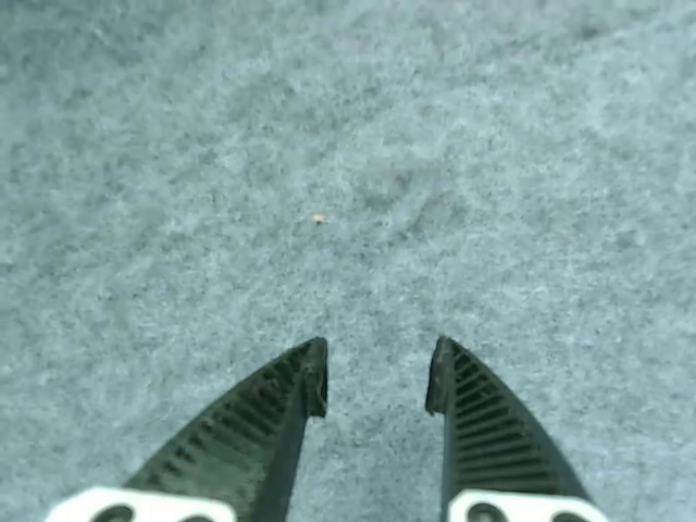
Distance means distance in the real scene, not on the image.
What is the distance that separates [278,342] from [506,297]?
6.8 centimetres

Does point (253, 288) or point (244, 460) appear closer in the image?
point (244, 460)

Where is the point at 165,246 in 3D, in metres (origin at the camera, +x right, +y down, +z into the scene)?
(-0.060, -0.005, 0.151)

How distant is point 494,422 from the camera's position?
0.094 metres

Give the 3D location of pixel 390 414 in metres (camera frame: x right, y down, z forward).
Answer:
(0.009, 0.045, 0.144)

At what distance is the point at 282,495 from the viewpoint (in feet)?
0.286

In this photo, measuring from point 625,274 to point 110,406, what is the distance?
15.7 centimetres

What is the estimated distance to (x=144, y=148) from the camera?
6.05 inches

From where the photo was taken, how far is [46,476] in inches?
5.80

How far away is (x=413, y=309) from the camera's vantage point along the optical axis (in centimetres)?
14.4

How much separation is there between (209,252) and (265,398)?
63mm

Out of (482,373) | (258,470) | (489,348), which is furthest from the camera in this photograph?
(489,348)

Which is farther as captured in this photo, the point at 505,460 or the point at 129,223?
the point at 129,223

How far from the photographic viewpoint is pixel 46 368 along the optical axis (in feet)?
0.493

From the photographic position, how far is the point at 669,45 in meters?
0.147

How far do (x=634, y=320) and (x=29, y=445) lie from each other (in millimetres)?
183

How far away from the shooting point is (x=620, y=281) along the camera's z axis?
14.2 centimetres

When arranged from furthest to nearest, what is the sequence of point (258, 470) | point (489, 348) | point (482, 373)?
point (489, 348)
point (482, 373)
point (258, 470)

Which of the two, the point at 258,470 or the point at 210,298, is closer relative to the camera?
the point at 258,470

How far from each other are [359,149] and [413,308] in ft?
0.167

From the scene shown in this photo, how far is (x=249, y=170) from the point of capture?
151 millimetres

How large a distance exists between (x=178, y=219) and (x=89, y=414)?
6.5 cm

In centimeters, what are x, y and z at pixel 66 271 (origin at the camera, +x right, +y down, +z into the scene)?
(-9.1, 0.3, 15.2)
